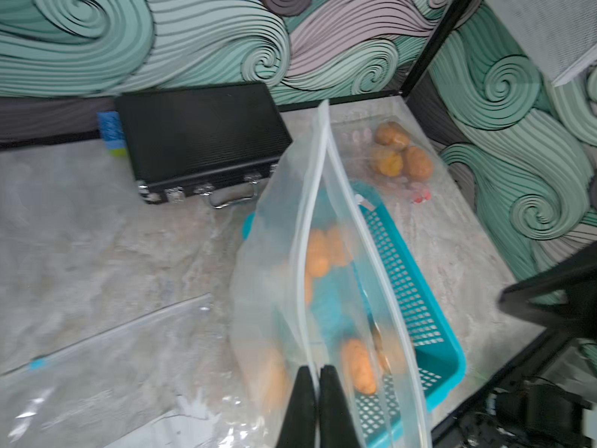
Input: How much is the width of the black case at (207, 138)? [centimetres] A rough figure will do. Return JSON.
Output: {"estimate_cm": 29}
